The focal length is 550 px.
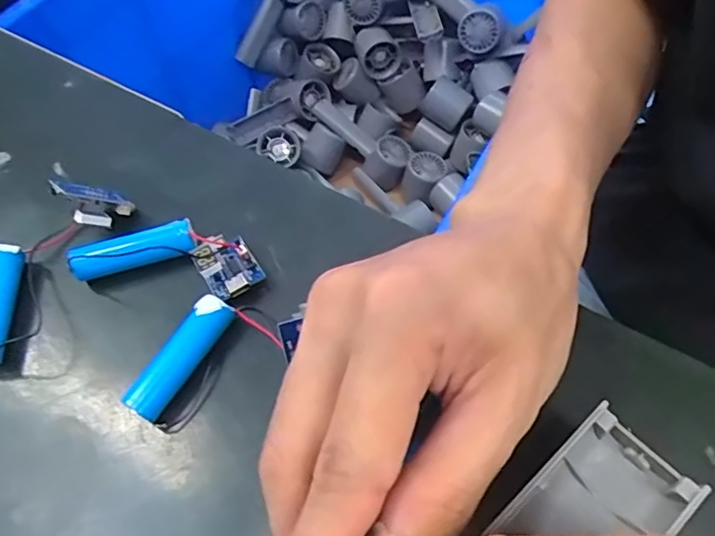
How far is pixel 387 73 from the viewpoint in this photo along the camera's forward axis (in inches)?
30.19

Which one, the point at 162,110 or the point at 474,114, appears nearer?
the point at 162,110

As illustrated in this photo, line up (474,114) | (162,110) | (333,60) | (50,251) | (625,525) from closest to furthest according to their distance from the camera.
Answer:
(625,525)
(50,251)
(162,110)
(474,114)
(333,60)

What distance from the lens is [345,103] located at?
2.617ft

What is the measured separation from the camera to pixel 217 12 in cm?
72.7

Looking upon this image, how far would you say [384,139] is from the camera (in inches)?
30.31

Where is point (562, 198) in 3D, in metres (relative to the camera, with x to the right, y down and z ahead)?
(0.073, -0.025, 0.197)

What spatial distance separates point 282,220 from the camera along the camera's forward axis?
0.25 metres

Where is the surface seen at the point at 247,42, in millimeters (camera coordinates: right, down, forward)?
(-152, -312, 765)

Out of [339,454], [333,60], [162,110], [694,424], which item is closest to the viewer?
[339,454]

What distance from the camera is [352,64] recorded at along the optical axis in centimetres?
79.4

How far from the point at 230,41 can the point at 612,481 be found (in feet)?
2.49

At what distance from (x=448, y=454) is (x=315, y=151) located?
664mm

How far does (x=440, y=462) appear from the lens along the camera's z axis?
13.8 centimetres

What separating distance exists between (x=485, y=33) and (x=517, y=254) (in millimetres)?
626

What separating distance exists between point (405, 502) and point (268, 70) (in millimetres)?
772

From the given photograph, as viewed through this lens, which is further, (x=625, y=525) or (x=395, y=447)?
(x=625, y=525)

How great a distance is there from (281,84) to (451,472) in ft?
2.53

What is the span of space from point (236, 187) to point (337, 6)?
2.095ft

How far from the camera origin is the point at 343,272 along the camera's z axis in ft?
0.51

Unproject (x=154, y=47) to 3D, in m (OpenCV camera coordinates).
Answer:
(-0.252, -0.275, 0.688)

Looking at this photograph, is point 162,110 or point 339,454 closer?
point 339,454

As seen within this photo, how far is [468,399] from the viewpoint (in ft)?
0.48
